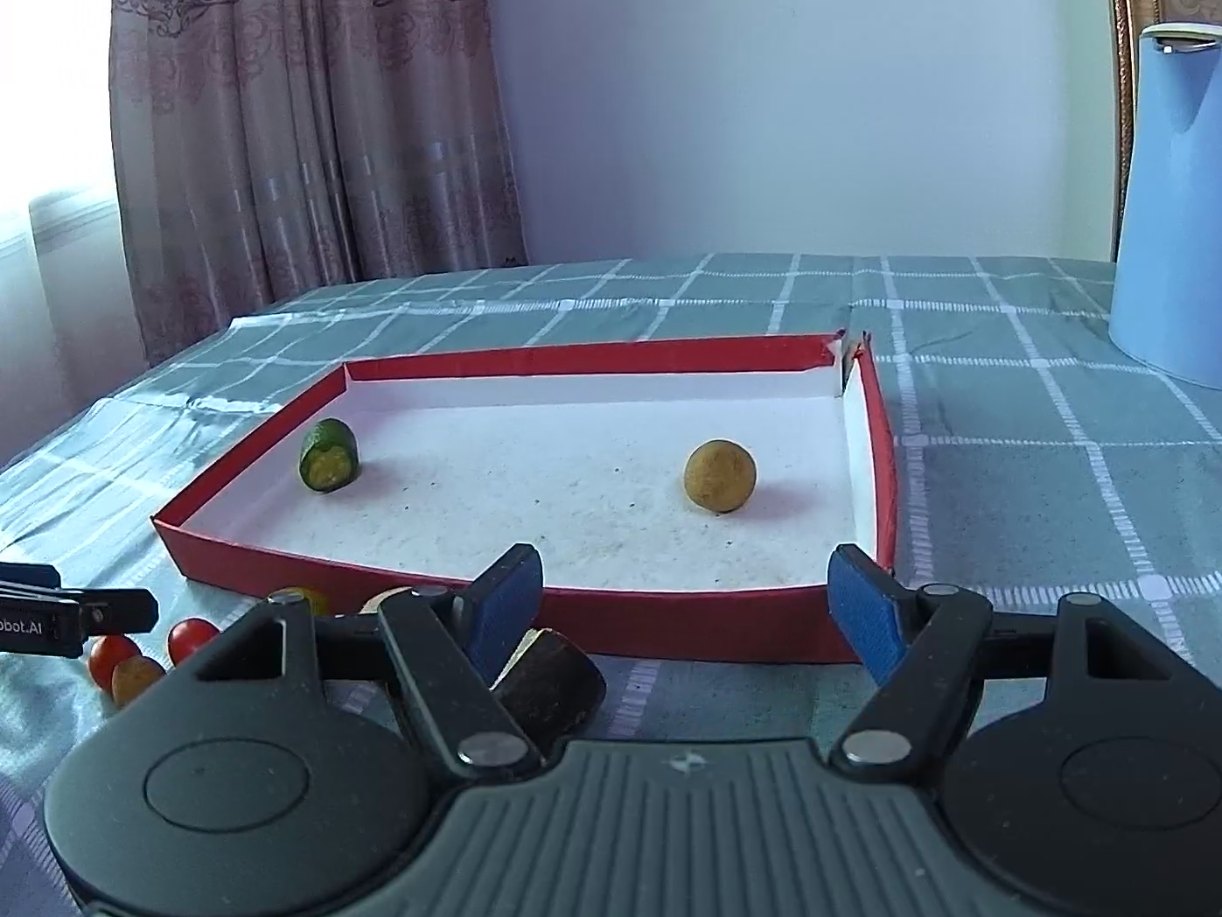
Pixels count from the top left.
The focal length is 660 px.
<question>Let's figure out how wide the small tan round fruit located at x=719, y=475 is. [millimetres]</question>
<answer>~29 mm.</answer>
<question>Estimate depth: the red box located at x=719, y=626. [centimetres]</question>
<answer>~18.5 cm.</answer>
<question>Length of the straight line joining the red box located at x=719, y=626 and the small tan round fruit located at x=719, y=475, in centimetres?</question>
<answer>~8.2 cm.</answer>
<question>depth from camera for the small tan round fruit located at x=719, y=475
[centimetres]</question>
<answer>~25.8 cm.</answer>
